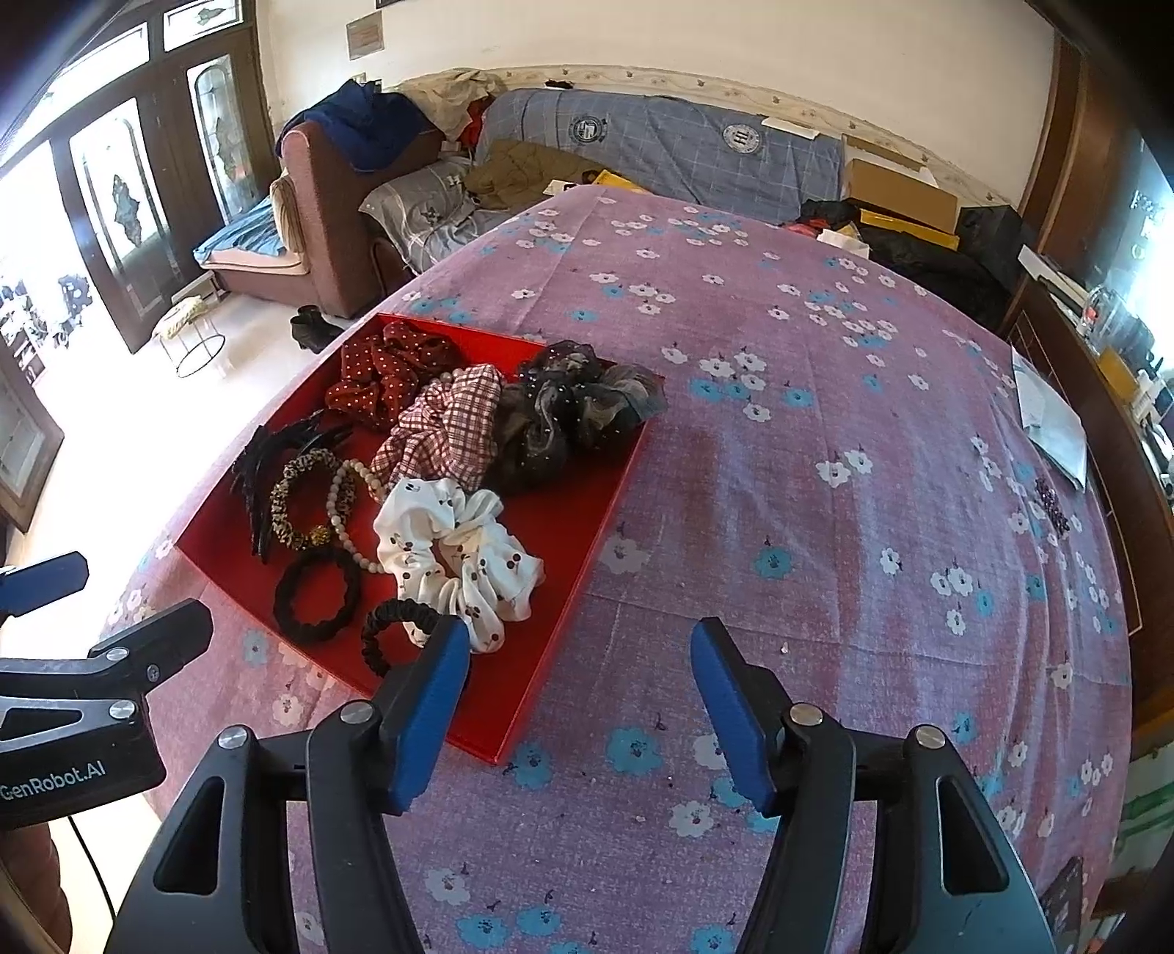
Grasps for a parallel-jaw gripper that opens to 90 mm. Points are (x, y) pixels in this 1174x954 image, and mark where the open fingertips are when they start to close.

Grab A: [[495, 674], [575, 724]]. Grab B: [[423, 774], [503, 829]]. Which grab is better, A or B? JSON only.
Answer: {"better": "A", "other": "misses"}

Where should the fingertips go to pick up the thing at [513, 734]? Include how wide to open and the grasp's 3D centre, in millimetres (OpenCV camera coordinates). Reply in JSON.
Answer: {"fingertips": [[533, 631], [583, 661]], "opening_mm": 28, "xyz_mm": [-10, 65, 203]}

